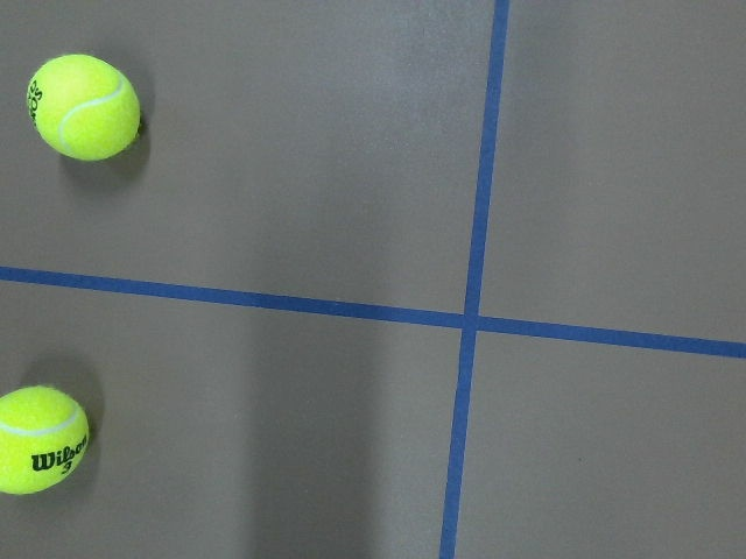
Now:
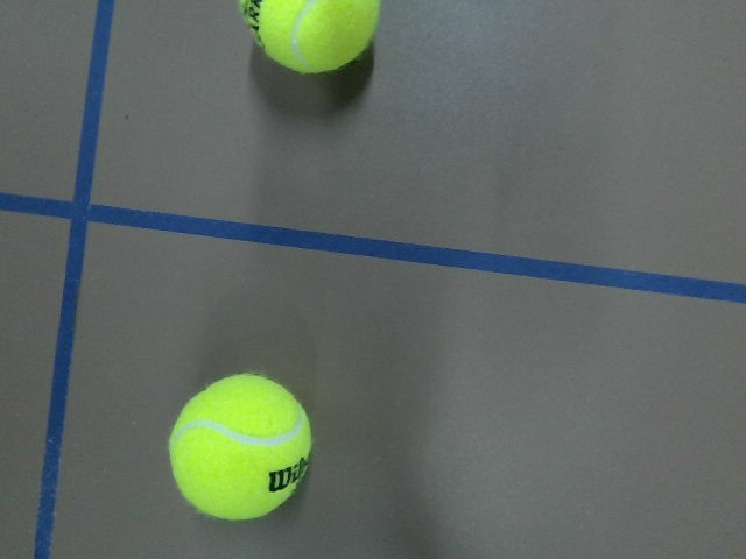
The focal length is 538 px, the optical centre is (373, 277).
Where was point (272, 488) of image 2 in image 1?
[35, 468]
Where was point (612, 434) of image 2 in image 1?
[329, 432]
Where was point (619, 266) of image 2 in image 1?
[332, 300]
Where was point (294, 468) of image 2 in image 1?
[58, 453]
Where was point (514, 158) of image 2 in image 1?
[253, 219]
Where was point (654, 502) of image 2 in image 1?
[363, 486]
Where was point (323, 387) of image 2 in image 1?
[111, 397]
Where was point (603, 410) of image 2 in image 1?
[322, 413]
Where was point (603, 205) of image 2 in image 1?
[319, 254]
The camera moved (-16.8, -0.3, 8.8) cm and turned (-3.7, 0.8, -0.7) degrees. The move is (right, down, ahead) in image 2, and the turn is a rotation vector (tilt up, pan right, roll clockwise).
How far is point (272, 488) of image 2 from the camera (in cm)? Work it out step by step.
Match in image 1: (35, 468)
Lens distortion: small
With the camera's turn undone = (35, 468) rotated by (3.7, -0.8, 0.7) degrees = (29, 427)
Parallax in x = 29 − 272 = -243 px
Pixels from centre = 29 − 373 = -344 px
Depth = (focal length × move right − pixels from centre × move ahead) ÷ parallax = (538 × (-16.8) − (-344) × 8.8) ÷ (-243) = (-9038.4 − (-3027.2)) ÷ (-243) = -6011.2 ÷ (-243) = 24.7 cm
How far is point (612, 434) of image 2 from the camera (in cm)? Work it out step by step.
Match in image 1: (329, 432)
Lens distortion: small
With the camera's turn undone = (329, 432) rotated by (3.7, -0.8, 0.7) degrees = (321, 395)
Parallax in x = 321 − 612 = -291 px
Pixels from centre = 321 − 373 = -52 px
Depth = (focal length × move right − pixels from centre × move ahead) ÷ parallax = (538 × (-16.8) − (-52) × 8.8) ÷ (-291) = (-9038.4 − (-457.6)) ÷ (-291) = -8580.8 ÷ (-291) = 29.5 cm
